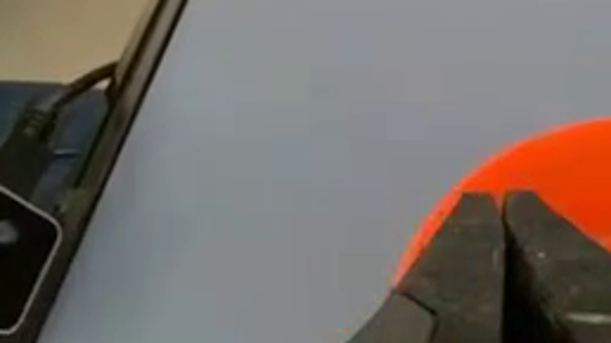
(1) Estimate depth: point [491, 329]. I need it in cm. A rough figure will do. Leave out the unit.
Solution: 7
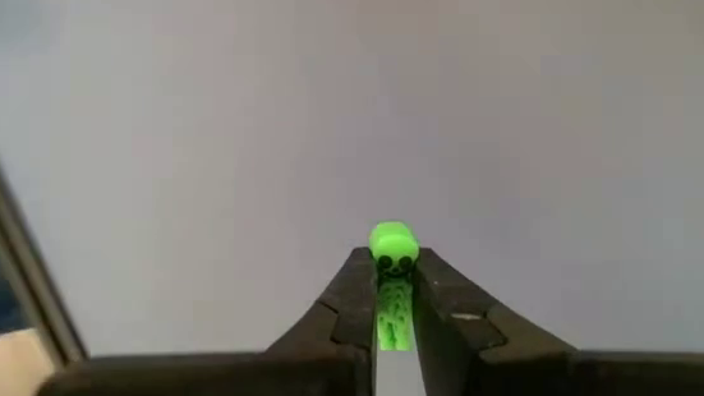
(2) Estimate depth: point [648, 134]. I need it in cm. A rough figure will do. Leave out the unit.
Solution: 12
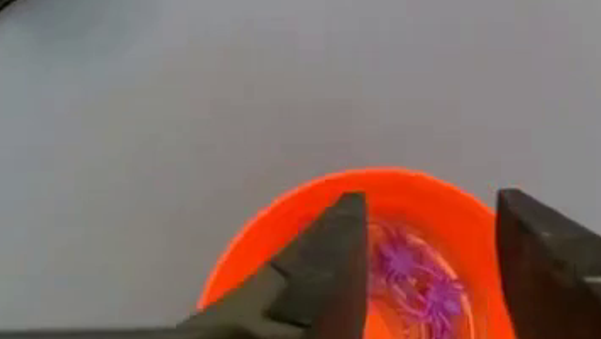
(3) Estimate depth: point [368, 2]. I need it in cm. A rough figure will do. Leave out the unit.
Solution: 24
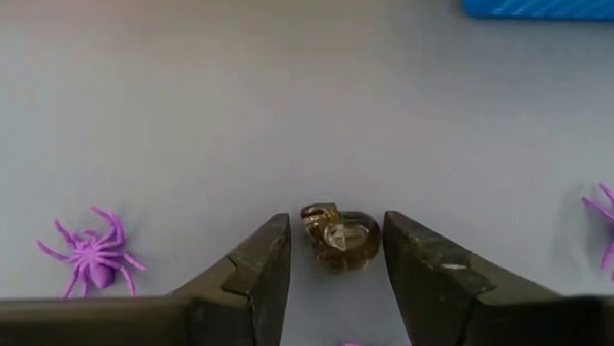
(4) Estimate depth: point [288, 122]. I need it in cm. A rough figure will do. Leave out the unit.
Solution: 12
